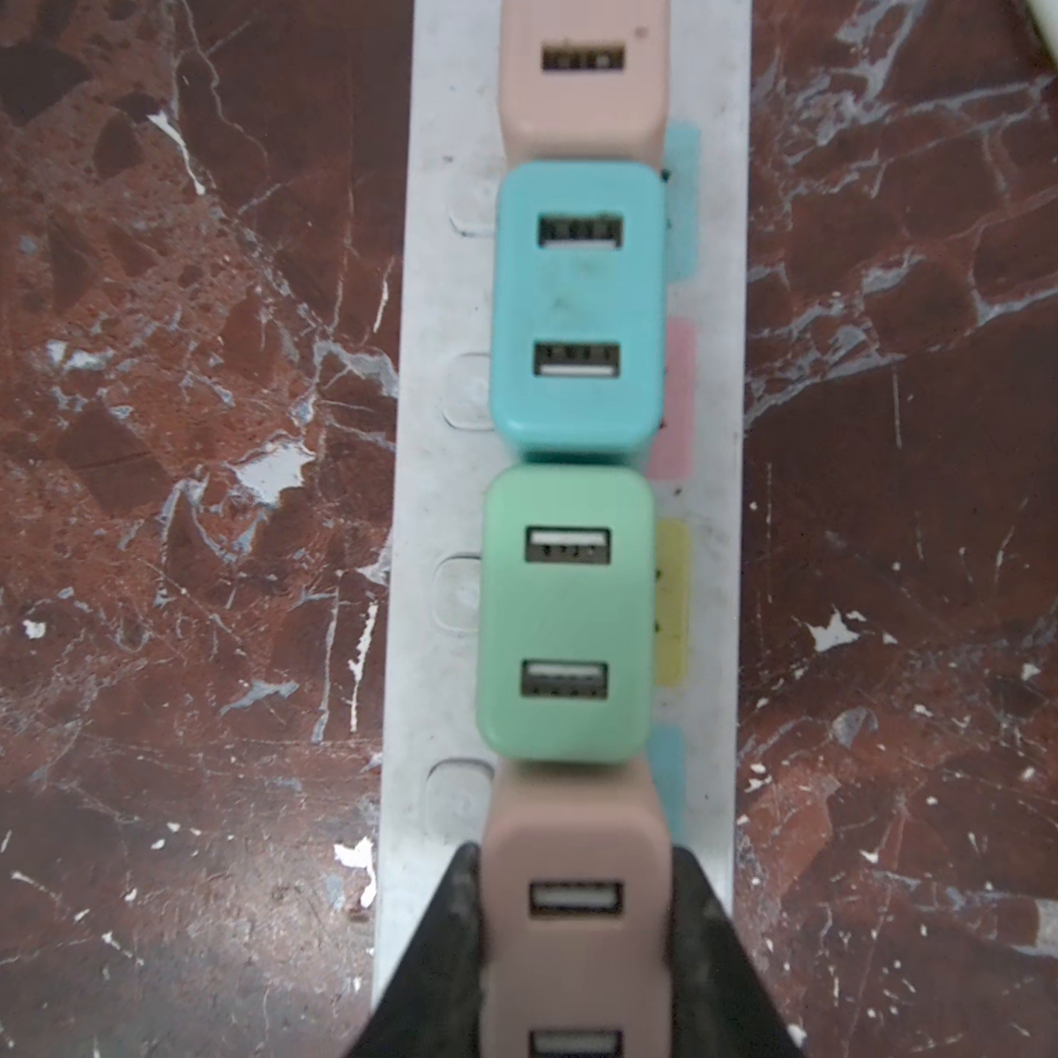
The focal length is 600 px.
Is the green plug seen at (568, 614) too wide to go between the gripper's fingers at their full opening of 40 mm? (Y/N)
N.

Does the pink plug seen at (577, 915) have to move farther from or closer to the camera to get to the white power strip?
Farther.

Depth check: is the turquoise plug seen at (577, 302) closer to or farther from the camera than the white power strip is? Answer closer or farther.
Closer.

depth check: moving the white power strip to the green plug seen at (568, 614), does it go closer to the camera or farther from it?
Closer.

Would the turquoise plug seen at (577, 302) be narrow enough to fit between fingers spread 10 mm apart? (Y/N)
N.

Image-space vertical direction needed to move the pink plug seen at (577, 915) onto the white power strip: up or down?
Up.

